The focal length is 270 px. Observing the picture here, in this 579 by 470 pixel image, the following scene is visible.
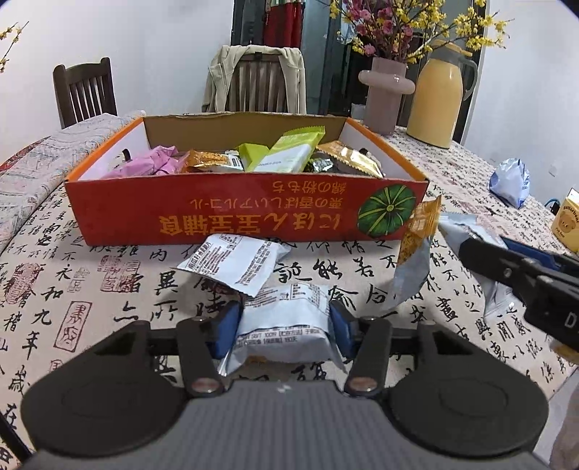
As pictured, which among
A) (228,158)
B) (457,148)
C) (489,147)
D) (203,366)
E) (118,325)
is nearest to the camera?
(203,366)

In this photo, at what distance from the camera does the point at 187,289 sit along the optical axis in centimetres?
19.0

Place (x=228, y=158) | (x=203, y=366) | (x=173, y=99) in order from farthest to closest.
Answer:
(x=173, y=99) → (x=228, y=158) → (x=203, y=366)

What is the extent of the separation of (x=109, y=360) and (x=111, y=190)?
0.164 meters

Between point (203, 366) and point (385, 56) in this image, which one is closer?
point (203, 366)

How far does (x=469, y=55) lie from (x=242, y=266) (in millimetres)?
807

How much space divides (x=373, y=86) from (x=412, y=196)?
498 mm

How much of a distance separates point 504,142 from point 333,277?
3117 millimetres

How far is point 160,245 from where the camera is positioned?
0.224 m

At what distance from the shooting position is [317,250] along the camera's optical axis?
0.240m

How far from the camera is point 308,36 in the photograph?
1.754 meters

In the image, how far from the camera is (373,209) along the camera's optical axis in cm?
23.0

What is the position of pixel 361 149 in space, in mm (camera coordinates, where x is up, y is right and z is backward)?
(124, 103, -344)

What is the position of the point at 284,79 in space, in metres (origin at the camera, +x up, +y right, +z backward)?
(0.840, -0.004, -1.237)

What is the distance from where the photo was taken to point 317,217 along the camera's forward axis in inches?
8.97

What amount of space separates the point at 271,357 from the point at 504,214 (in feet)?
1.541

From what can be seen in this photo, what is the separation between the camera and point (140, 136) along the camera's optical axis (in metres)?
0.330

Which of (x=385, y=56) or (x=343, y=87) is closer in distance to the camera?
(x=385, y=56)

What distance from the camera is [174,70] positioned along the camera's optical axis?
147.4cm

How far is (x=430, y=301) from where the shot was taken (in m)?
0.200

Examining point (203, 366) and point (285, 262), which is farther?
point (285, 262)

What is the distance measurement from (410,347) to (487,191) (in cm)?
52.2

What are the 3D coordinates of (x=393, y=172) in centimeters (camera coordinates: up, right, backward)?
(7.3, 11.8, -27.2)
